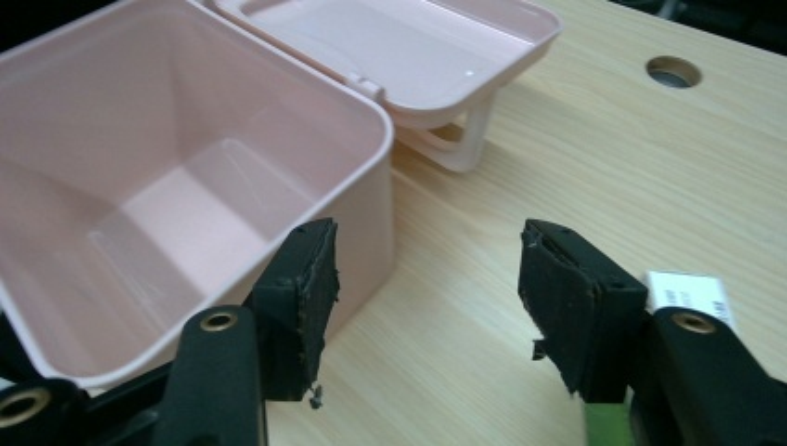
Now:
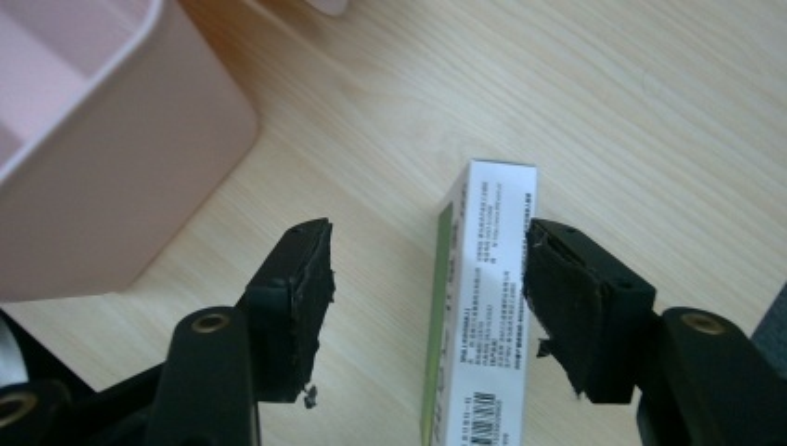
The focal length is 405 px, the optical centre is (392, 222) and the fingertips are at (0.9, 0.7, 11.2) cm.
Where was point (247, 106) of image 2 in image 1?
[392, 241]
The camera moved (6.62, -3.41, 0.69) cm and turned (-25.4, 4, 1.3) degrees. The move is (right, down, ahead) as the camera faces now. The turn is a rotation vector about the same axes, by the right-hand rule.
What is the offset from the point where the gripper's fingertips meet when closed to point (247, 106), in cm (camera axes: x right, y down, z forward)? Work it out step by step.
In image 1: (392, 241)
Lens distortion: small
With the camera's turn undone = (392, 241) rotated by (25.4, -4, -1.3) degrees = (360, 53)
Disparity in x = 360 - 247 = 113 px
Pixels from centre = 360 - 392 = -32 px
Depth = (focal length * move right - pixels from centre * move ahead) / disparity = (405 * 6.62 - (-32) * 0.69) / 113 = (2681.1 - (-22.08)) / 113 = 2703.18 / 113 = 23.9 cm
Right of the camera = (x - centre x) * depth / focal length = (247 - 392) * 23.9 / 405 = -8.6 cm
Down from the camera = (y - centre y) * depth / focal length = (106 - 222) * 23.9 / 405 = -6.8 cm
From the fingertips = (right, down, depth) - fingertips = (-8.6, -6.8, 23.9) - (0.9, 0.7, 11.2) = (-9.5, -7.5, 12.7) cm
Between the fingers? no
